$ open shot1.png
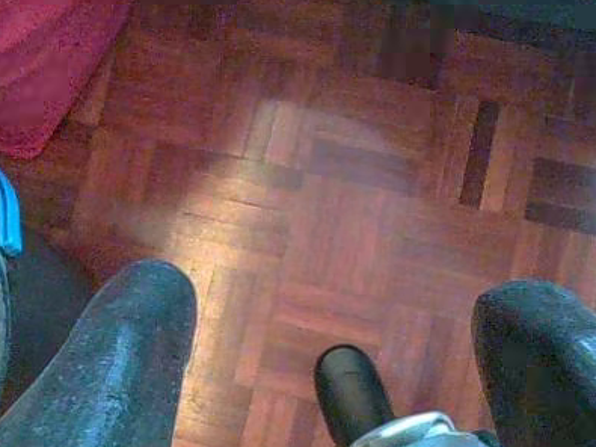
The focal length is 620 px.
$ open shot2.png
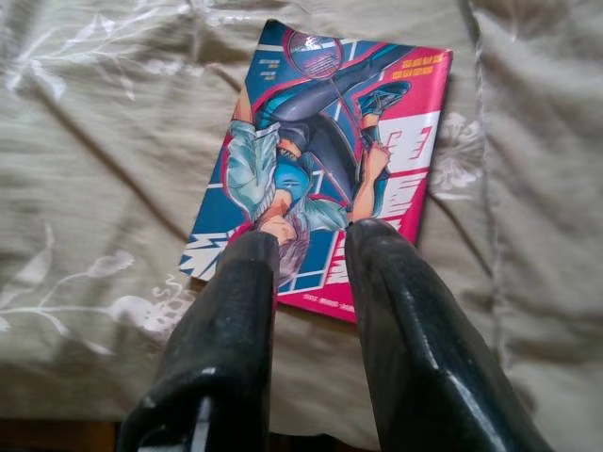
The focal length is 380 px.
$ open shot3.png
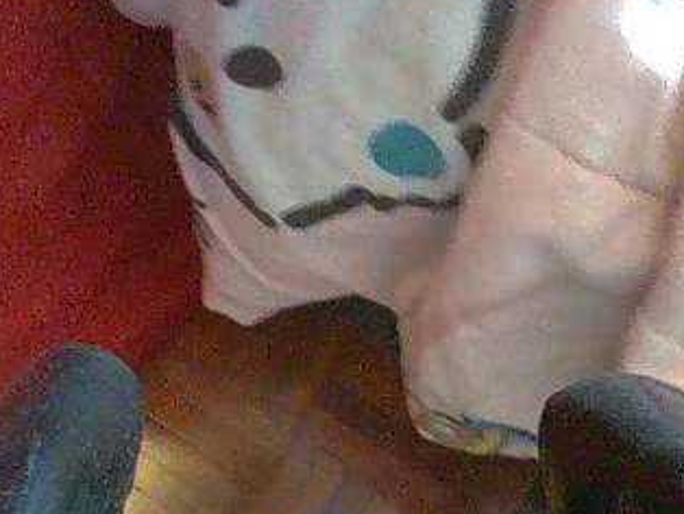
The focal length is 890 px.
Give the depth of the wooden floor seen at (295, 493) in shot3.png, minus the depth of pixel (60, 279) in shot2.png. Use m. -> 0.365 m
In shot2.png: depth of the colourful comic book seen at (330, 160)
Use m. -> 0.267 m
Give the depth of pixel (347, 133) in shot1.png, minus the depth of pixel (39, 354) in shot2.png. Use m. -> 0.441 m
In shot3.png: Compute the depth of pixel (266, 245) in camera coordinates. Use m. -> 0.380 m
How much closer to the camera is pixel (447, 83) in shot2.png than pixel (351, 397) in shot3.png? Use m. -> 0.380 m
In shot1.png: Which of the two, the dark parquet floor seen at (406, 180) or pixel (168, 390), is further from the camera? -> the dark parquet floor seen at (406, 180)
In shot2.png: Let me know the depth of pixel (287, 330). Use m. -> 0.249 m
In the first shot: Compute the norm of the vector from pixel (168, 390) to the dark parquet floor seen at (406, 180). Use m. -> 0.638 m
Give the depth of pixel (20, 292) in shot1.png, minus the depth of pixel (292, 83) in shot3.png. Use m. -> 0.138 m
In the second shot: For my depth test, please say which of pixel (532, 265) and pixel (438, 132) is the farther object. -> pixel (438, 132)
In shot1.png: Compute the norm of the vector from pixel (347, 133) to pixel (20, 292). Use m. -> 0.400 m
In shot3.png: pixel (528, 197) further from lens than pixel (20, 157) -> no
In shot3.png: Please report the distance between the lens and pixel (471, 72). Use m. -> 0.284 m
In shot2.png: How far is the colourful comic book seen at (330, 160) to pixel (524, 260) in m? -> 0.135 m
